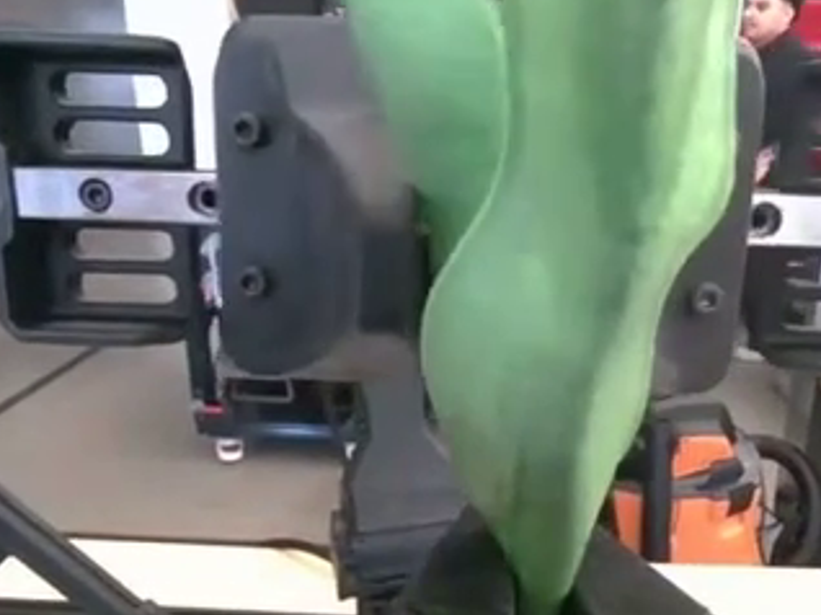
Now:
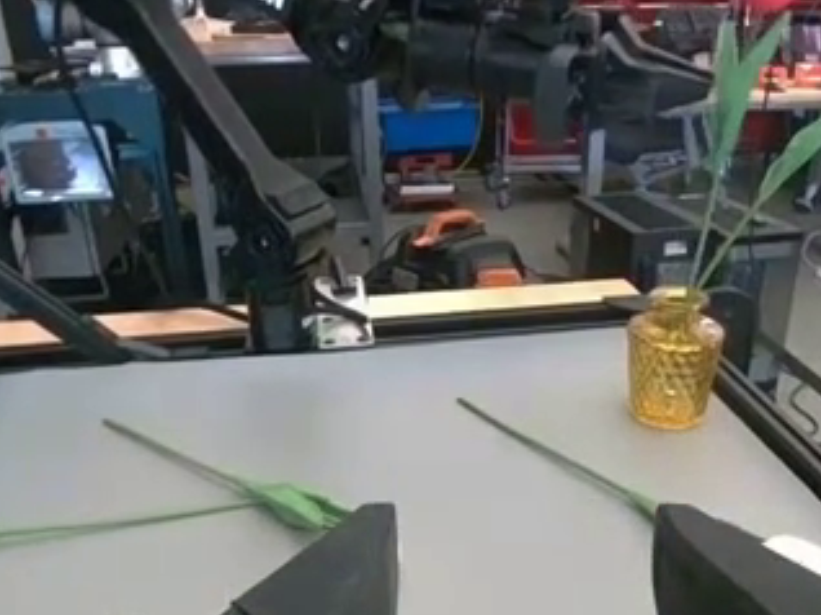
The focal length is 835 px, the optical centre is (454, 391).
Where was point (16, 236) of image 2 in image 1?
[213, 337]
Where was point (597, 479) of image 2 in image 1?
out of view
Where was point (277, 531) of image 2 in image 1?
out of view
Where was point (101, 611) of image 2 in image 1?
out of view
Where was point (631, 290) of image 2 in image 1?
out of view
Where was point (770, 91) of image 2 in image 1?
out of view
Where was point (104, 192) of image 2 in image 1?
hidden
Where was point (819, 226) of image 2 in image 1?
out of view
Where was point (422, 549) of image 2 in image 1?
out of view
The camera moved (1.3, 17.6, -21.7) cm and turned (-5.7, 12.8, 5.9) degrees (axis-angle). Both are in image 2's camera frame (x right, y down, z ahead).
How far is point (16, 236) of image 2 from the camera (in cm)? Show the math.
Match in image 1: (213, 337)
Lens distortion: small
Without the rotation = (213, 337) rotated by (5.7, -12.8, -5.9) degrees = (-20, 281)
Disparity in y = 281 - 236 = 45 px
Pixels from centre = 281 - 391 = -110 px
Depth = (focal length · move down - pixels from centre · move ahead) / disparity = (835 · 17.6 - (-110) · (-21.7)) / 45 = (14696 - 2387) / 45 = 12309 / 45 = 273.5 cm
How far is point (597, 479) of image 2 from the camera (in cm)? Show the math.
Match in image 1: out of view, so can't triangulate
Depth by eye ≈ 58.4 cm
